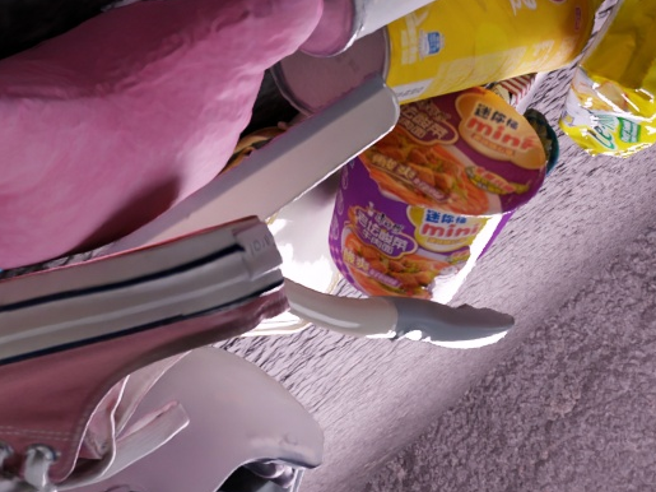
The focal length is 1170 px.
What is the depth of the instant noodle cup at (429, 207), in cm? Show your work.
Endpoints: (506, 99), (354, 287)
Physical size ≈ 13.3 cm
Apparent size = sqrt((506 - 354)^2 + (287 - 99)^2) = 242 px
Distance = focal length * physical size / apparent size = 1170 * 13.3 / 242 = 64.3 cm
